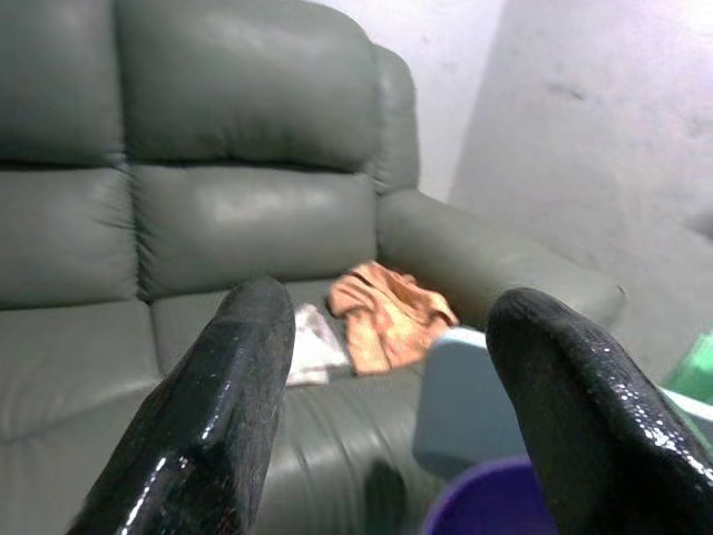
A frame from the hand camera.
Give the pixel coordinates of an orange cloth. (390, 318)
